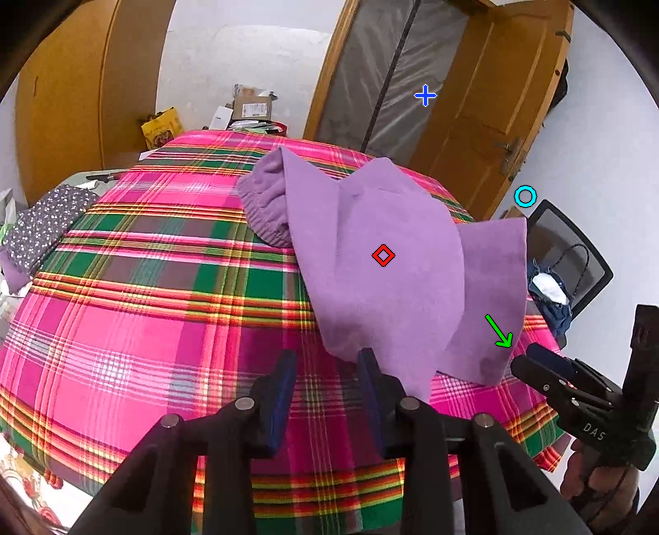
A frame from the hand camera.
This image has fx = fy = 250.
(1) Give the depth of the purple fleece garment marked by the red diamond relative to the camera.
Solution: approx. 19.7 centimetres
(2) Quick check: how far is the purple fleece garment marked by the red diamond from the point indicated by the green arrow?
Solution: approx. 17.4 centimetres
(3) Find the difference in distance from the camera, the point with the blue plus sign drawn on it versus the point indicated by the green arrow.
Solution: approx. 105.2 centimetres
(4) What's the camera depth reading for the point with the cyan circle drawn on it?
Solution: approx. 86.5 centimetres
